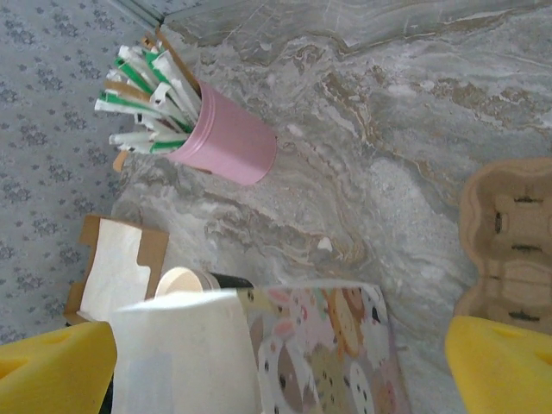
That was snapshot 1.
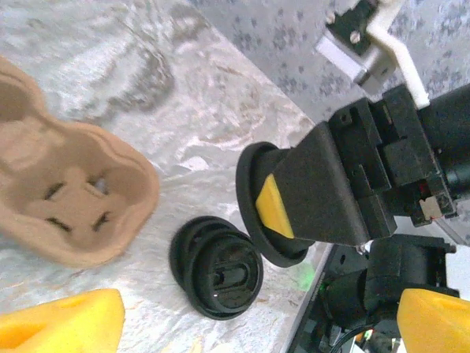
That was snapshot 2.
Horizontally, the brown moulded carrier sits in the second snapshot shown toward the left.
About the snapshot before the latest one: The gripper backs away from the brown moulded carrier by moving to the left.
